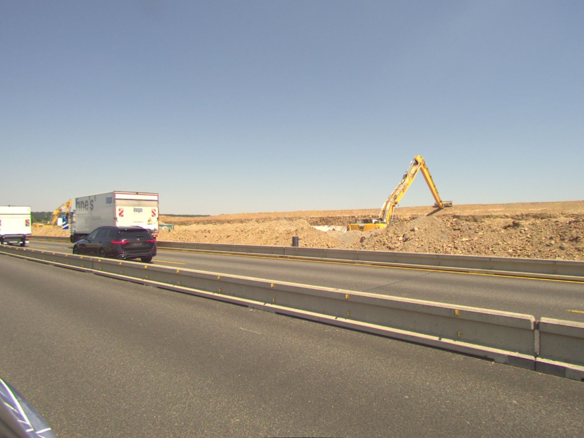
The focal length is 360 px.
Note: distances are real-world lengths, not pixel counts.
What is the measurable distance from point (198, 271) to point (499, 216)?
109ft

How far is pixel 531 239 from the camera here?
14.7 metres

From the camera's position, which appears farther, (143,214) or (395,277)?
(143,214)

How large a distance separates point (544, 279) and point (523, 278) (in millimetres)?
501

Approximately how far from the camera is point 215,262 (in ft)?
49.0

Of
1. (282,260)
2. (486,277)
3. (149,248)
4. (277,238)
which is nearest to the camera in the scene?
(486,277)

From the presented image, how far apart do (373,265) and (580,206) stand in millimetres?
30071

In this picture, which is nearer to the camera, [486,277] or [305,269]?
[486,277]

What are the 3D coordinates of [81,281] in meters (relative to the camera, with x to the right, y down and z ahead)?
(-5.72, 1.66, 10.12)

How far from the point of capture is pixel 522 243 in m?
14.8

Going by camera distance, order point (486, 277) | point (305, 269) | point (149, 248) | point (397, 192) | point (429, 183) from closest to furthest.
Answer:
point (486, 277)
point (305, 269)
point (149, 248)
point (397, 192)
point (429, 183)

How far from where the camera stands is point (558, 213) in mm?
32204

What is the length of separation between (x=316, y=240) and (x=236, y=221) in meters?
42.8

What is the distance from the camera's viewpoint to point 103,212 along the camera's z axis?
70.0 ft

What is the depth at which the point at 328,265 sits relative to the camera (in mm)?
13074

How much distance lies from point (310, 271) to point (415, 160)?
27.0m

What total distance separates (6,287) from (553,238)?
1805 centimetres

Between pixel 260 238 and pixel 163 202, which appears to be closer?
pixel 163 202

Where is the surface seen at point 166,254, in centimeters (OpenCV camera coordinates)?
(-452, 126, 1327)

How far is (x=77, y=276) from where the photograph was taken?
11.1m

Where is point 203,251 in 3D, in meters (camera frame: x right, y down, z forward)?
(-4.83, 1.72, 19.96)

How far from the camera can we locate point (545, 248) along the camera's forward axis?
13792mm

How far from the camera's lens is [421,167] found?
3597 cm
